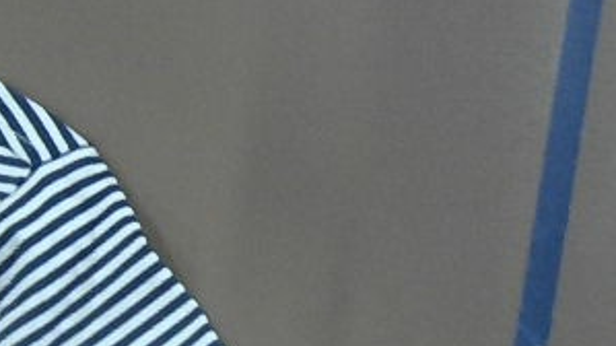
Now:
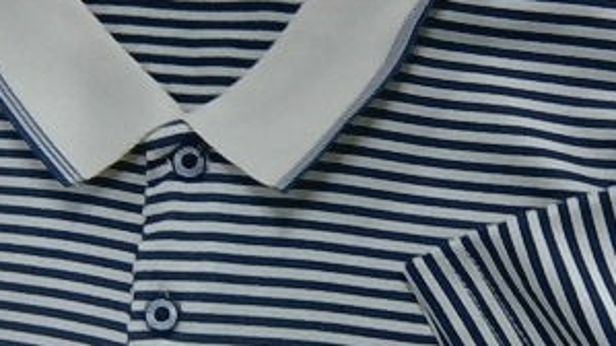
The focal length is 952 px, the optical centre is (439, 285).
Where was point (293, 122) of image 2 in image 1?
out of view
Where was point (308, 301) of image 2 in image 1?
out of view
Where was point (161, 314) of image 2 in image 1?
out of view
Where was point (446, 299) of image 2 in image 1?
out of view
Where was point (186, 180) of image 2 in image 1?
out of view
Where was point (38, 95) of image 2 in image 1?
out of view
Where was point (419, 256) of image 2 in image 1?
out of view
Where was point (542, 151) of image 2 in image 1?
out of view
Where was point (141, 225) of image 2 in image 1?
out of view
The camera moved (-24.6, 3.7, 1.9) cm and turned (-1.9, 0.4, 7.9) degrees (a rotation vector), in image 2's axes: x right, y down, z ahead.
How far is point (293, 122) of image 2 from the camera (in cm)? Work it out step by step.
Match in image 1: out of view, so can't triangulate
Estimated depth ≈ 29.6 cm
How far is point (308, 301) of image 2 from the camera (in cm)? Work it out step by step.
Match in image 1: out of view, so can't triangulate
Estimated depth ≈ 29.9 cm
